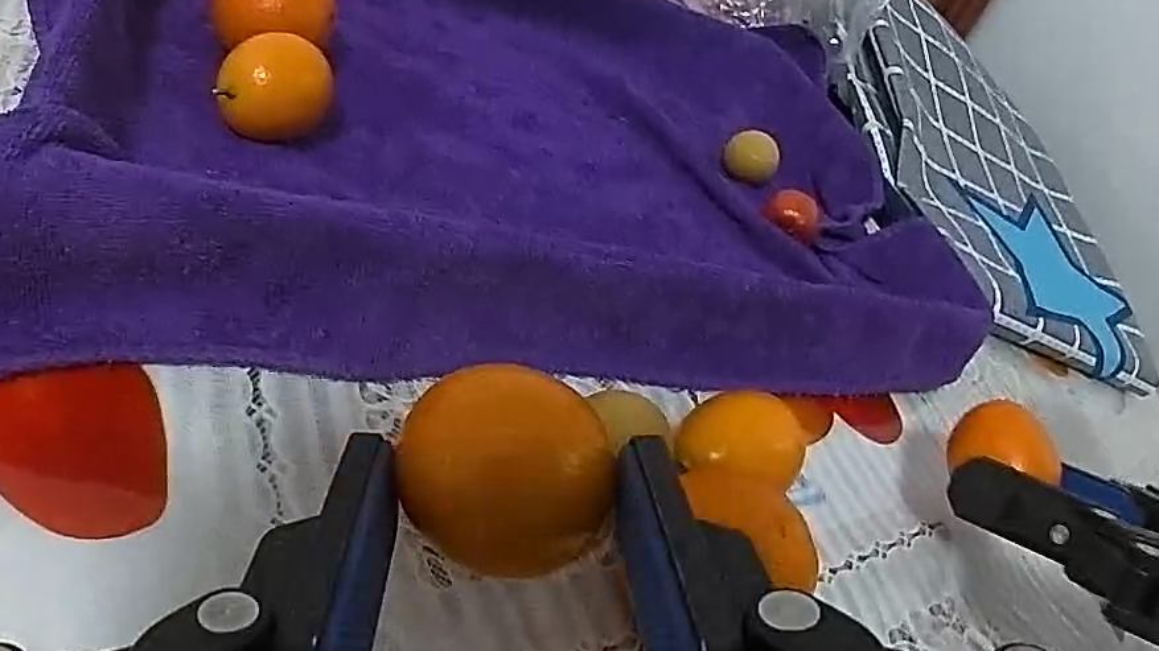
(1) What depth does the camera see the purple towel at?
Solution: Approximately 264 mm
(2) To grasp the smooth orange near column 500, row 457, what opening width is needed?
Solution: Approximately 33 mm
(3) Work out whether the smooth orange near column 500, row 457 or the small pale yellow fruit near column 749, row 153 is the more distant one.
Solution: The small pale yellow fruit
